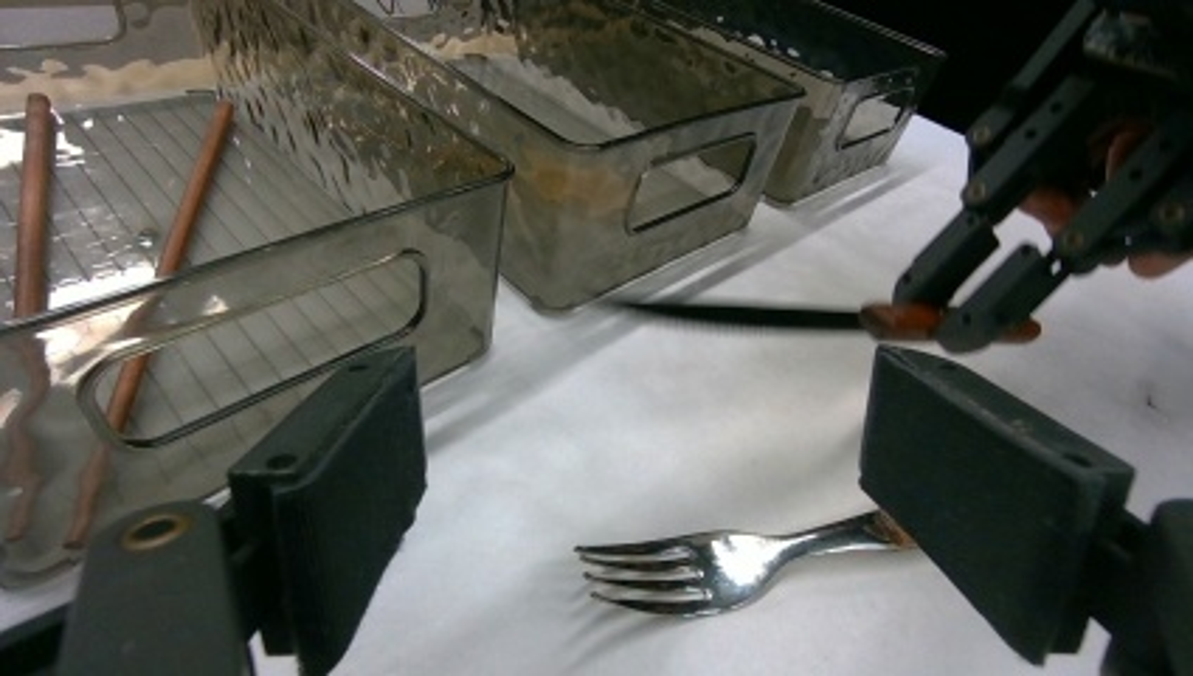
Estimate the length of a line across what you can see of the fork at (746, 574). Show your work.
Real size: about 2.1 cm
Edges: (742, 533), (750, 600)
Apparent size = sqrt((750 - 742)^2 + (600 - 533)^2) = 67 px
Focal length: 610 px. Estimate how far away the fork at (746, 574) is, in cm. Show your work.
Distance from the camera = focal length * real size / apparent size = 610 * 2.1 / 67 = 19.1 cm
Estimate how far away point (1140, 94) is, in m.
0.186
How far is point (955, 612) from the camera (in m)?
0.186
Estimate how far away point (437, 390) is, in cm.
21.5
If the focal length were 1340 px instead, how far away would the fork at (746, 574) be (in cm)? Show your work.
Distance from the camera = focal length * real size / apparent size = 1340 * 2.1 / 67 = 42.0 cm
